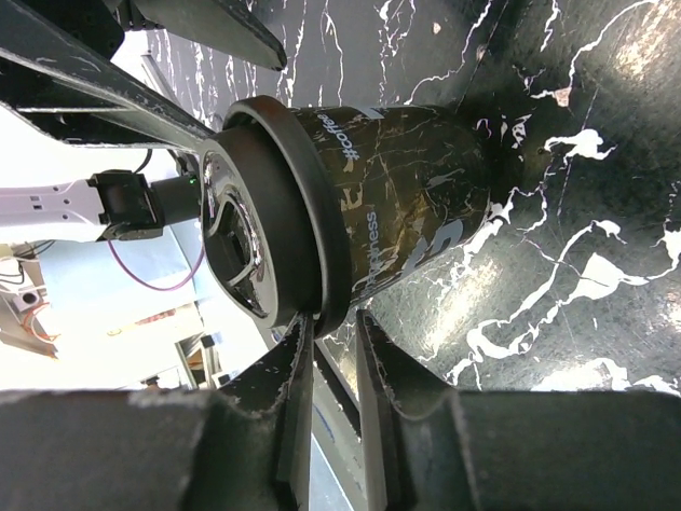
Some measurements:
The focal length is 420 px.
<question>Work out how much farther pixel (420, 199) lies from the camera than pixel (587, 406) does. Answer in inches. A rough figure will do.</question>
<answer>about 4 in</answer>
<question>How much is the distance from pixel (657, 350) to pixel (162, 40)? Answer in inches. A rough figure will do.</question>
<answer>about 26 in</answer>
<question>If you stretched a string from pixel (178, 139) straight to pixel (587, 406), how long would it be? Answer in inches. A rough figure will do.</question>
<answer>about 7 in</answer>
<question>Measure pixel (16, 156) to pixel (508, 24), straight line. Answer in inches. A rough figure will do.</question>
<answer>about 34 in</answer>
<question>Which is nearest the camera out of pixel (508, 24) and pixel (162, 40)?</question>
<answer>pixel (508, 24)</answer>
